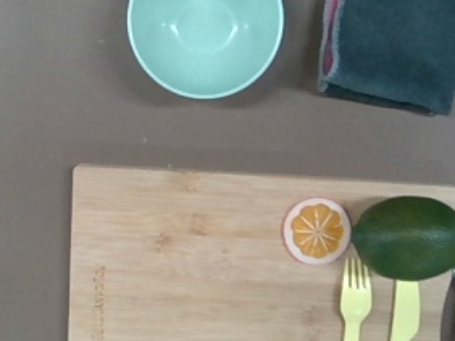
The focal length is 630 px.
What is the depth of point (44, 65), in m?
0.542
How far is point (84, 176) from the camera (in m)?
0.538
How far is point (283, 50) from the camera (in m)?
0.530
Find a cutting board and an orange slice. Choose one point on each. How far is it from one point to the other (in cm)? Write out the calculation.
Cutting board: pixel (196, 319), depth ≈ 54.5 cm
Orange slice: pixel (315, 228), depth ≈ 52.6 cm
Difference across the image ≈ 12.9 cm
Depth difference = 54.5 - 52.6 = 1.9 cm
Total distance = sqrt(difference across the image^2 + depth difference^2) = sqrt(12.9^2 + 1.9^2) = 13.0 cm
